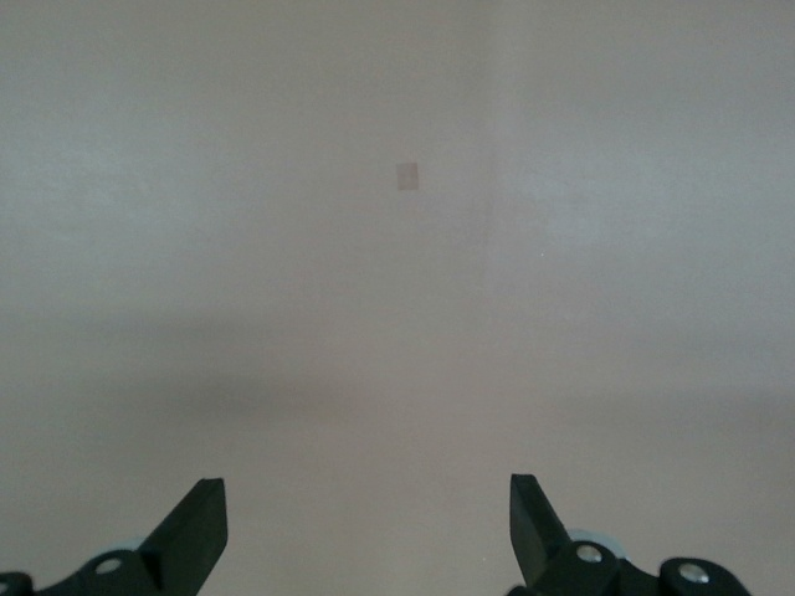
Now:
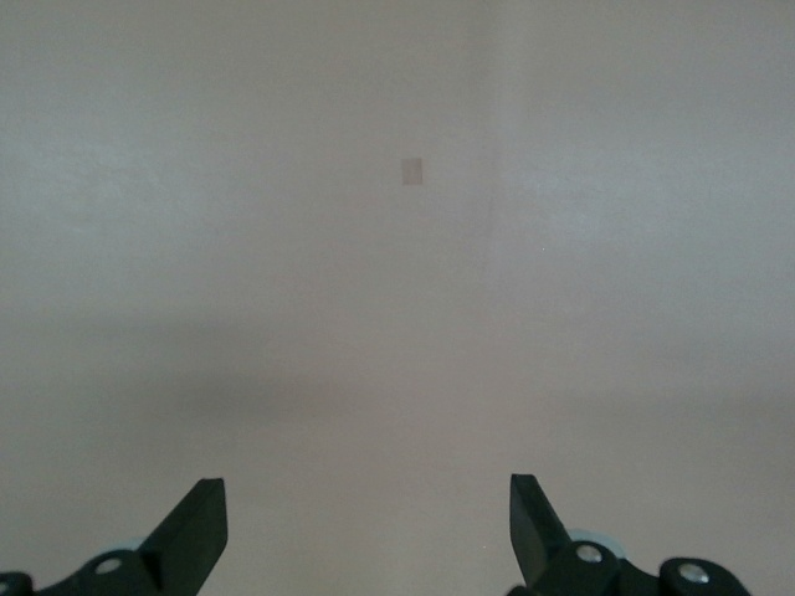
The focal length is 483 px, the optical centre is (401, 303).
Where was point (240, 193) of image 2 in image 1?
[231, 199]
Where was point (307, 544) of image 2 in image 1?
[303, 558]
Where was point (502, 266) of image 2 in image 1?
[500, 272]
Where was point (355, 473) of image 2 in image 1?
[352, 485]
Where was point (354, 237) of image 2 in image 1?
[349, 244]
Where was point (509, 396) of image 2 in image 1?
[509, 405]
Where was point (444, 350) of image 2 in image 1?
[441, 359]
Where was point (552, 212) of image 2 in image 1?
[551, 217]
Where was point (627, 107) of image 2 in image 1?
[627, 109]
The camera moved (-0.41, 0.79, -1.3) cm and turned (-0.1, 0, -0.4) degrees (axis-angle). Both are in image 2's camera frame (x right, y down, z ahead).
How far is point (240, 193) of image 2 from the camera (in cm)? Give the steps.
In image 1: (231, 199)
Lens distortion: small
Without the rotation = (231, 199) rotated by (0.1, 0, 0.4) degrees = (232, 197)
Shift in x = 232 - 240 = -8 px, too small to triangulate
Depth by eye ≈ 55.1 cm
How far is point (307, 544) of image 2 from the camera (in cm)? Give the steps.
In image 1: (303, 558)
Lens distortion: small
Without the rotation = (303, 558) rotated by (0.1, 0, 0.4) degrees = (301, 556)
Shift in y = 556 - 544 = 12 px
Pixels from centre = 556 - 303 = 253 px
Depth = (focal length · move down - pixels from centre · move ahead) / shift = (483 · 0.79 - 253 · (-1.3)) / 12 = (381.57 - (-328.9)) / 12 = 710.47 / 12 = 59.2 cm
